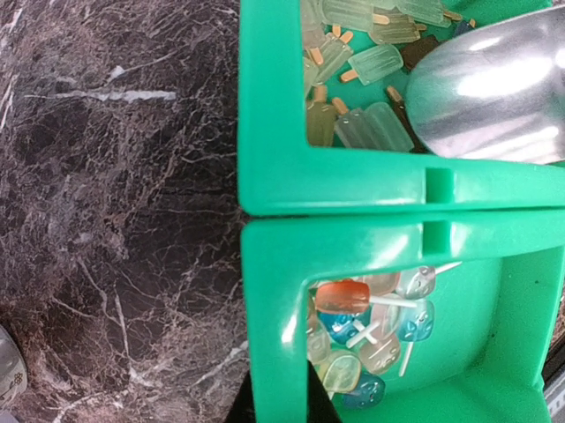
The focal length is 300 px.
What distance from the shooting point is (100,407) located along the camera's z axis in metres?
0.180

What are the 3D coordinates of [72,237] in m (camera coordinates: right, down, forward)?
(-0.125, 0.015, 0.158)

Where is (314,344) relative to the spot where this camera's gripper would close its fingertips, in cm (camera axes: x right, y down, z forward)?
(1.5, 0.2, 2.8)

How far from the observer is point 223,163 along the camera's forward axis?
0.151 metres

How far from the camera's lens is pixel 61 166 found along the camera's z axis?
0.152 metres

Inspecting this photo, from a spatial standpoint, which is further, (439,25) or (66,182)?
(66,182)

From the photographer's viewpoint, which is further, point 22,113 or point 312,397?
point 22,113

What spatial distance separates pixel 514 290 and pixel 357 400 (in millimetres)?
109

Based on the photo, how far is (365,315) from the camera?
0.416 feet

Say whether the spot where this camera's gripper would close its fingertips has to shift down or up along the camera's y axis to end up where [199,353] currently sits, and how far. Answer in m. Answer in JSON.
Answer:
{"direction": "down", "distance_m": 0.032}

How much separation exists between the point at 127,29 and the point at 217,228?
0.129 meters

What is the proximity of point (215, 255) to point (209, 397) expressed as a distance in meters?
0.103

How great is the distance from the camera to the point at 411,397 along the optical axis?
137mm

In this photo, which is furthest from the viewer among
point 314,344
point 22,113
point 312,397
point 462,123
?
point 22,113

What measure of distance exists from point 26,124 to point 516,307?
1.070 ft

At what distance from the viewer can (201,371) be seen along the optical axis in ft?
0.558

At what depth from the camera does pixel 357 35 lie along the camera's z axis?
0.122 meters

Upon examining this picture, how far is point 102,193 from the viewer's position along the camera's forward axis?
0.154 m

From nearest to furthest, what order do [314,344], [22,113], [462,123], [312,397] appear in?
[312,397] → [462,123] → [314,344] → [22,113]

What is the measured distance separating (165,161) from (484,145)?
0.486ft

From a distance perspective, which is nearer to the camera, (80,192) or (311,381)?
(311,381)

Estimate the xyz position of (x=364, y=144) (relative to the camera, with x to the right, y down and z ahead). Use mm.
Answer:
(38, -29, 124)

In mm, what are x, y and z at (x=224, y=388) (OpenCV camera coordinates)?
(-32, 113, 172)

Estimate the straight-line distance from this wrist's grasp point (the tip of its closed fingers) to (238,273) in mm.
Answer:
74

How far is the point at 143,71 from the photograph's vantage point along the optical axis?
0.471 ft

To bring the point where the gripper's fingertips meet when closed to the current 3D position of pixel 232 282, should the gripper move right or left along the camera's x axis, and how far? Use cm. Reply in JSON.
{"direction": "left", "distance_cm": 2.5}

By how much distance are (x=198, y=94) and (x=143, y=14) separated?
6.5 cm
